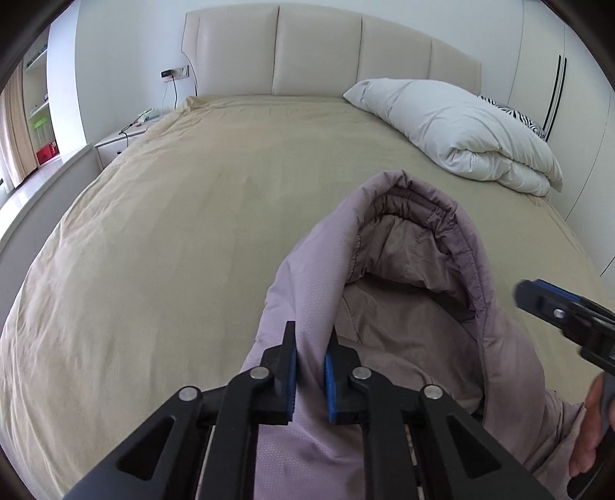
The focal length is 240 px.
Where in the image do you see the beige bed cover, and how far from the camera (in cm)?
[192,231], 28.7 cm

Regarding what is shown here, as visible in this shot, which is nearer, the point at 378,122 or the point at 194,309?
the point at 194,309

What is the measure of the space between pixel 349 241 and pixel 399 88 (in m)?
0.900

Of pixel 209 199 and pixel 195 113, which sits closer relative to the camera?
pixel 209 199

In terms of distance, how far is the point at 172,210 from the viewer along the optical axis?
0.313 metres

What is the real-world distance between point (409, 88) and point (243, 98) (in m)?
0.802

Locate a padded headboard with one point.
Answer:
[319,50]

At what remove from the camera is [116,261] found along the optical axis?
23.8 centimetres

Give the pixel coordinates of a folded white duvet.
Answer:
(461,131)

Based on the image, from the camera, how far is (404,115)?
0.636 metres

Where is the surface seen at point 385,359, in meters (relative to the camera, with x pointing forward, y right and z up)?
(0.178, 0.065, -0.078)

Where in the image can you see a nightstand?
(119, 142)

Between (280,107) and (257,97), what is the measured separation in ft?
0.884

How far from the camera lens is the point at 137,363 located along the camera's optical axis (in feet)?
0.543

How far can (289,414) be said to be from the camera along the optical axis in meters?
0.066

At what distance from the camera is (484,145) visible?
448 millimetres

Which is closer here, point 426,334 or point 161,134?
point 426,334

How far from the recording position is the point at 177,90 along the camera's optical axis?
0.999 meters

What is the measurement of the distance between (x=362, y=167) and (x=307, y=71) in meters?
0.945

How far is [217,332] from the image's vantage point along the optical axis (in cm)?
20.2

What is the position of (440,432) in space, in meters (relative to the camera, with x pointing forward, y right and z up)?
(0.047, 0.039, -0.048)
